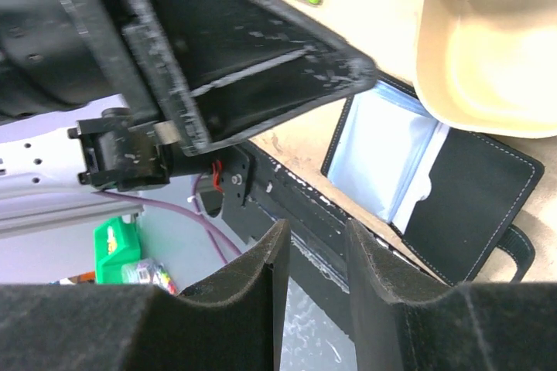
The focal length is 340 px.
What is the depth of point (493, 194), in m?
0.20
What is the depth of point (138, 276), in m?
0.68
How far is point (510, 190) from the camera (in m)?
0.18
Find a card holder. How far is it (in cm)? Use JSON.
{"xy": [452, 206], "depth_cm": 22.0}
